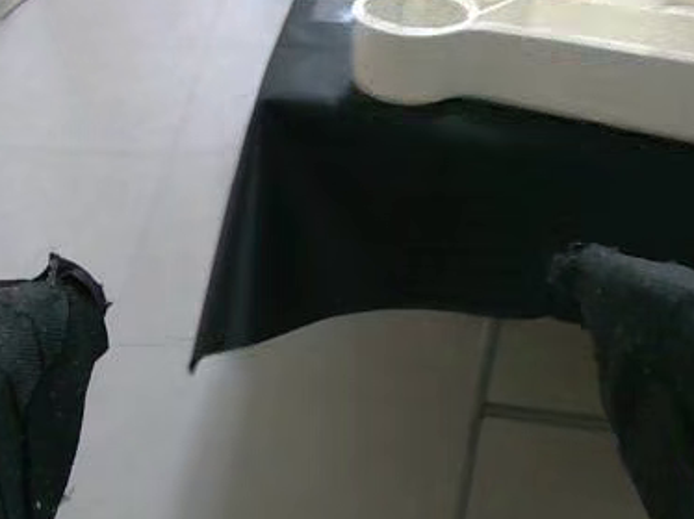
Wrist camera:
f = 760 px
Query: distance camera the spot at pixel (323,82)
Measure in centimetres. Answer in JSON.
Result: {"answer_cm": 33.8}
Query: the spot at pixel (266,254) further than 20cm from cam
Answer in JSON.
Result: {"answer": true}
Query: Is the spot at pixel (687,388) out past 15cm from the camera? Answer in JSON.
Result: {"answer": false}
Query: Depth reading at the spot at pixel (333,84)? Measure in centimetres. Answer in JSON.
Result: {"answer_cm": 33.7}
Query: For the spot at pixel (290,160) and the spot at pixel (13,377), which is farther from the camera? Answer in JSON.
Result: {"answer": "spot at pixel (290,160)"}
